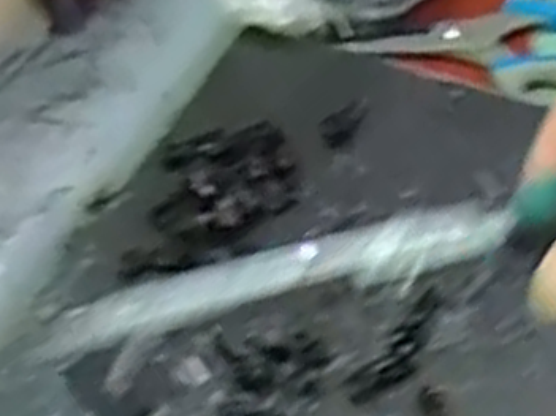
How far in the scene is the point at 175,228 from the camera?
474mm

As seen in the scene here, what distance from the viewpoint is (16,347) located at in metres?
0.470

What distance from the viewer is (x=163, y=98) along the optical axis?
0.527m

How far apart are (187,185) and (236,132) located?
0.035m

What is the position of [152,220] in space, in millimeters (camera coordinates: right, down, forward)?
(-48, 5, 479)

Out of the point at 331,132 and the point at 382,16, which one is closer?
the point at 331,132

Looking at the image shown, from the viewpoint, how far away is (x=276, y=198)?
479 mm

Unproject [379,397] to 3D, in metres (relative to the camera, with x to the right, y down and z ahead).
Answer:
(0.035, 0.065, 0.410)

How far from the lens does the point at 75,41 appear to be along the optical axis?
0.558 m

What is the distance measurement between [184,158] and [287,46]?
74 mm

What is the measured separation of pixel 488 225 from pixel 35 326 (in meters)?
0.275

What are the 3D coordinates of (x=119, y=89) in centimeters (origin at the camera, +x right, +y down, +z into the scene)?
(-6.7, -5.1, 53.5)

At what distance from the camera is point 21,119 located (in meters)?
0.534

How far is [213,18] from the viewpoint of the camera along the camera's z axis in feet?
1.800

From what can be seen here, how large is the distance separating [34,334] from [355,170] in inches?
5.48

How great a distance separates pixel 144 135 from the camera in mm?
517

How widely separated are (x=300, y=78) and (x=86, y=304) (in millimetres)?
136

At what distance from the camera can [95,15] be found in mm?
567

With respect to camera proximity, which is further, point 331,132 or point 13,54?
point 13,54

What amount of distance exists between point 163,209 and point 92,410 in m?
0.086
